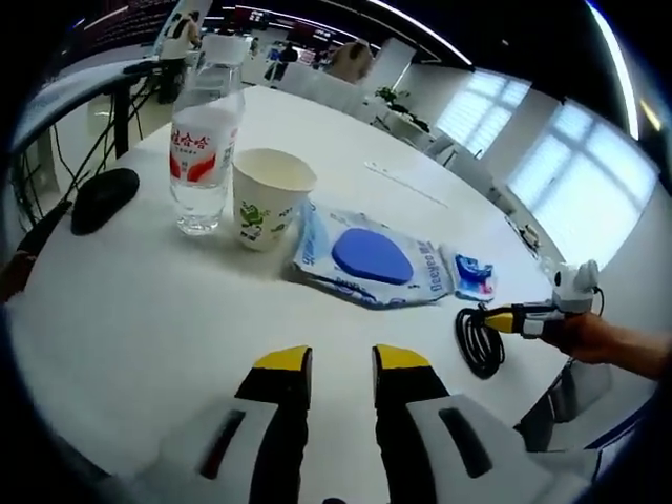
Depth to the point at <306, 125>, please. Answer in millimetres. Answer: 532
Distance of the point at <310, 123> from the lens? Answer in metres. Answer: 0.56
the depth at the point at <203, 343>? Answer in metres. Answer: 0.13
